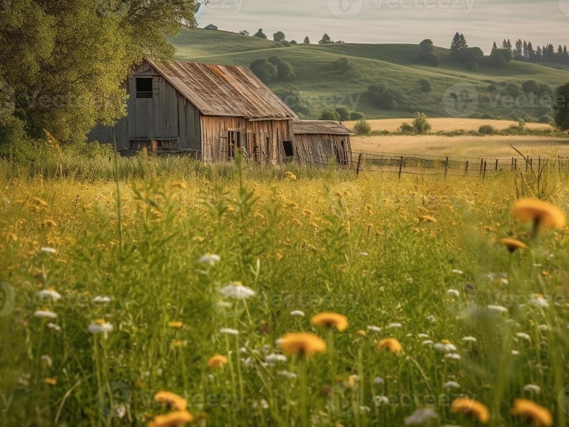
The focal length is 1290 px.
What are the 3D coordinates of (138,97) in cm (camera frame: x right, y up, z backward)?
(-645, 511, -5743)

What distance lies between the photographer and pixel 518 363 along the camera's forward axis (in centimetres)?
827

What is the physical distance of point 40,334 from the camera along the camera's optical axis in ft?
22.7

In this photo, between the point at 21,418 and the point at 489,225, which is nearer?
the point at 21,418

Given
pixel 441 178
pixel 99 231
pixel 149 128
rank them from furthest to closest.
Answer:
pixel 149 128 > pixel 441 178 > pixel 99 231

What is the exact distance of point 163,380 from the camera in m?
7.51

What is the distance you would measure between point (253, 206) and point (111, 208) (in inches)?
80.9

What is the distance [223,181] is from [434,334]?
22.8 meters

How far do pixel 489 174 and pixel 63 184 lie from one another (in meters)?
11.7

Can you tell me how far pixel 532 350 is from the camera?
9113mm

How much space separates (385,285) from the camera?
10.8 meters

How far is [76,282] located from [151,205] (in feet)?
2.26

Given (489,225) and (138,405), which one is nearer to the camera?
(138,405)

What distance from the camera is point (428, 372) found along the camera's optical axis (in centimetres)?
913

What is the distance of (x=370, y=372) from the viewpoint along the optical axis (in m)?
8.51

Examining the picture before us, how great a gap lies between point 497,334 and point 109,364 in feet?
9.21

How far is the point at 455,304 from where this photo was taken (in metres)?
10.5

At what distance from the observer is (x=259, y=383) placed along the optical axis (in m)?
7.61

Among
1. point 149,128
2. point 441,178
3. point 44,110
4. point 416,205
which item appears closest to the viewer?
point 416,205

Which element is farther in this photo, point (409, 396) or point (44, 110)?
point (44, 110)

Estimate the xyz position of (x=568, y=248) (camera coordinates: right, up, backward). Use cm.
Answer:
(229, -28, -1038)

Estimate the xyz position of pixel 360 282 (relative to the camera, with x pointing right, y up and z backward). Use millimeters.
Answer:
(603, -546, -10232)

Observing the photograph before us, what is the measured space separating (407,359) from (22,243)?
3.43m
